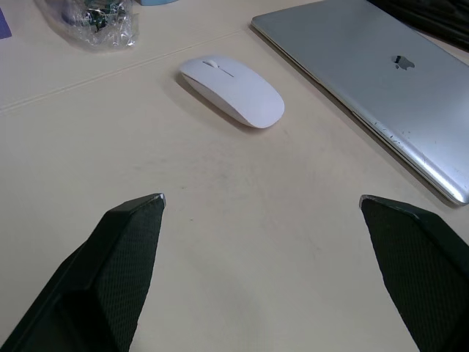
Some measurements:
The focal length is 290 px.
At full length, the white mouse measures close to 4 inches.
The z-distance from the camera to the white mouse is 11 inches.
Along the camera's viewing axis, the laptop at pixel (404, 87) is 13 inches out.
